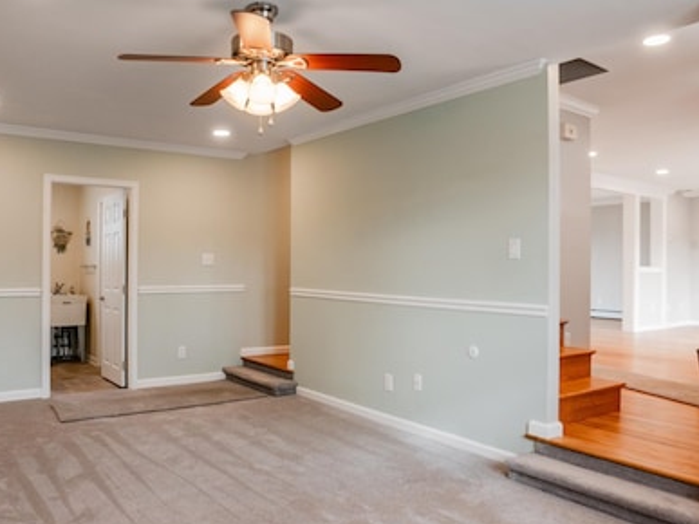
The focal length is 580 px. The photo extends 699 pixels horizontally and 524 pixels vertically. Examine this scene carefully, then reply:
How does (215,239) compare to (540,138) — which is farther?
(215,239)

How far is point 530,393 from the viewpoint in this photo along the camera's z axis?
12.2 feet

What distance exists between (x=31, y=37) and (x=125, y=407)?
10.1 feet

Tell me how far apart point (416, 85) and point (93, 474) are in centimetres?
331

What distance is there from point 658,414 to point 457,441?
1487mm

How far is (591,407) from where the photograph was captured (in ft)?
13.6

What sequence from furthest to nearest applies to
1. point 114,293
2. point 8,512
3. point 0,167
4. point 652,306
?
point 652,306
point 114,293
point 0,167
point 8,512

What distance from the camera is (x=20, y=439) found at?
389cm

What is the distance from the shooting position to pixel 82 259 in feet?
24.4

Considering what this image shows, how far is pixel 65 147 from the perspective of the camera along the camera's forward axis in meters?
5.41

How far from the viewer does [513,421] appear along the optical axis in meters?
3.78

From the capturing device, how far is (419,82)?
4090mm

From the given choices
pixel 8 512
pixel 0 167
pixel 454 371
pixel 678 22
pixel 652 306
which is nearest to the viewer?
pixel 8 512

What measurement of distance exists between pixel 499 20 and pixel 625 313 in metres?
7.90

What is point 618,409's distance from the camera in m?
4.40

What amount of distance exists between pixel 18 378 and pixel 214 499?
3122mm

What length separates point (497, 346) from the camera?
3.90 meters

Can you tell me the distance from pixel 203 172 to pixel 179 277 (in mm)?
1172

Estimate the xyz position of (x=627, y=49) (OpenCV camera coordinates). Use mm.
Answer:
(1708, -1308, 3876)

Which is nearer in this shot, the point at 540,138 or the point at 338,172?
the point at 540,138

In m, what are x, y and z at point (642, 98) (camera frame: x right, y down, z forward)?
(2.31, -1.29, 4.97)

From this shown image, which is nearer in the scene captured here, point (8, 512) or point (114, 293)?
point (8, 512)

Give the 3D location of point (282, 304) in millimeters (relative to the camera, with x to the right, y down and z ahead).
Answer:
(-808, 509, 6822)
